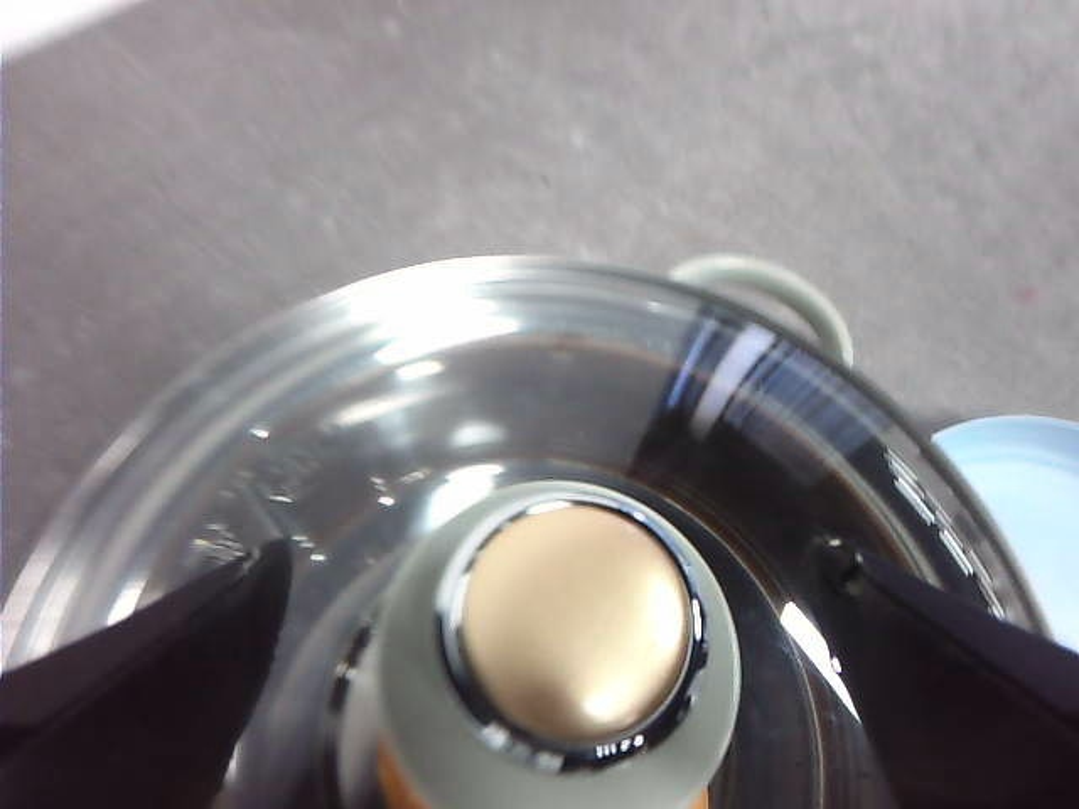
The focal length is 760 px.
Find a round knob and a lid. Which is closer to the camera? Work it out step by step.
Round knob: pixel (575, 619), depth ≈ 13.0 cm
Lid: pixel (429, 388), depth ≈ 23.4 cm
Compare the depths: 13.0 < 23.4
Closer to the camera: round knob
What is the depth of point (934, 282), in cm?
42.4
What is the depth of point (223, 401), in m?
0.21
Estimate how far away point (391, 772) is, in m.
0.14
